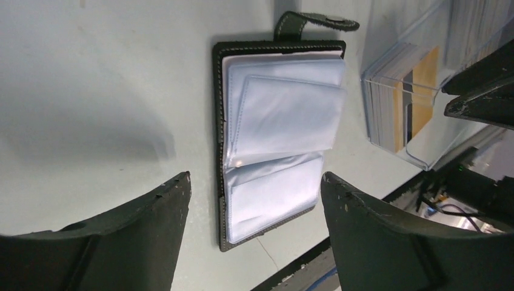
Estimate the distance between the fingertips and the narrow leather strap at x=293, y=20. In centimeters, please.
Estimated at 9.7cm.

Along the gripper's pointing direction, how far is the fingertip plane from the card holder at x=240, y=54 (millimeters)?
Approximately 52mm.

